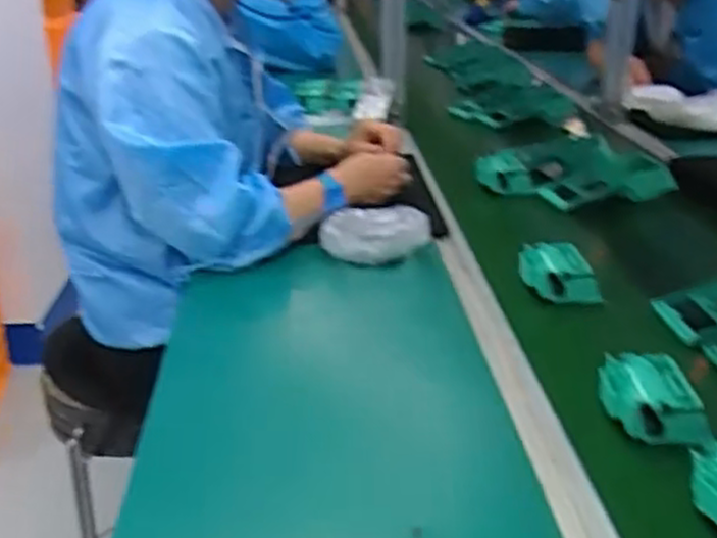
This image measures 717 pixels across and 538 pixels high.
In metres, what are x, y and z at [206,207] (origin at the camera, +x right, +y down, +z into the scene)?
(-0.168, -0.068, 0.869)

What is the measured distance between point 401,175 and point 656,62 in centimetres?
102.7

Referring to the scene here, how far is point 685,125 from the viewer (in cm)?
157.0

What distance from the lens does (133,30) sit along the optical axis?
891mm

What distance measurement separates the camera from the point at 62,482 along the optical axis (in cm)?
168.9

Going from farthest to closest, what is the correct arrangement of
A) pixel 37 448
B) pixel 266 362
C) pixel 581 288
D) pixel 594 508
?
pixel 37 448 → pixel 266 362 → pixel 581 288 → pixel 594 508

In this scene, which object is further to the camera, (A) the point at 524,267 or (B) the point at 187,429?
(B) the point at 187,429

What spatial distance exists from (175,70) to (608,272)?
0.665 metres

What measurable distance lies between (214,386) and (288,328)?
13.6 centimetres

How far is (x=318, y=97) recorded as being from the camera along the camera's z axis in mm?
1615

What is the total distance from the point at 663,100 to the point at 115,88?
1.137 meters

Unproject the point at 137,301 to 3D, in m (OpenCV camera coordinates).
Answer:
(-0.277, 0.040, 0.992)

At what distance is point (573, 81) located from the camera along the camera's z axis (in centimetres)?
216.0

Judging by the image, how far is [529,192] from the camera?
1.167 m

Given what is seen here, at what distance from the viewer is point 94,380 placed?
1.100 metres

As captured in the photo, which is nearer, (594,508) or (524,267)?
(594,508)

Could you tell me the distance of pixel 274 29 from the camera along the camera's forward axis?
182.6 cm

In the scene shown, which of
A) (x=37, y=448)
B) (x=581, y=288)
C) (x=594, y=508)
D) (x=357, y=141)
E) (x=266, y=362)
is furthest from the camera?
(x=37, y=448)

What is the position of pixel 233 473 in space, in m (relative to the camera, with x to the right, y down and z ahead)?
(-0.150, 0.243, 0.956)

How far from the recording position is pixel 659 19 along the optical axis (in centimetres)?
169.9

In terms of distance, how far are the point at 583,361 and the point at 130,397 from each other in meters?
0.606

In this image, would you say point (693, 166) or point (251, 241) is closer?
point (251, 241)

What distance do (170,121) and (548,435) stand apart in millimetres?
535
